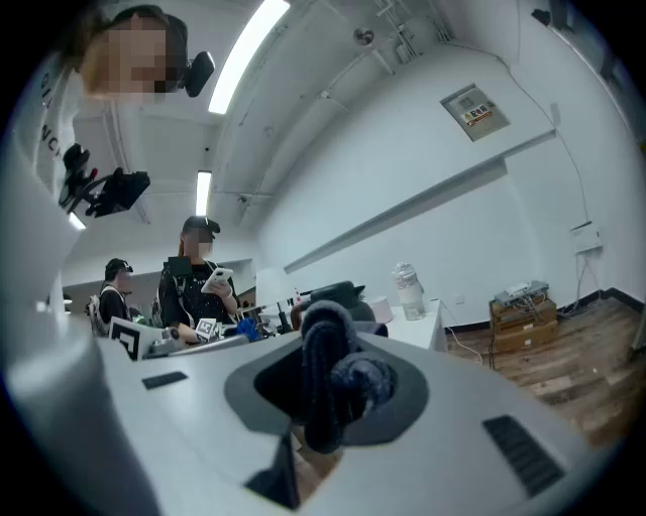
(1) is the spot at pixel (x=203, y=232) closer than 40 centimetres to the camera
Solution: Nope
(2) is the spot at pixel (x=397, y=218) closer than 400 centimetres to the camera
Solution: Yep
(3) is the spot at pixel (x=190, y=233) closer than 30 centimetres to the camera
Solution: Nope
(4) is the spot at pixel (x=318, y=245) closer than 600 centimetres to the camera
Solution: Yep
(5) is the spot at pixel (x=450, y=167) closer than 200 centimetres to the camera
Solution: Yep
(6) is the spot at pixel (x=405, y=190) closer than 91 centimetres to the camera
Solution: Nope
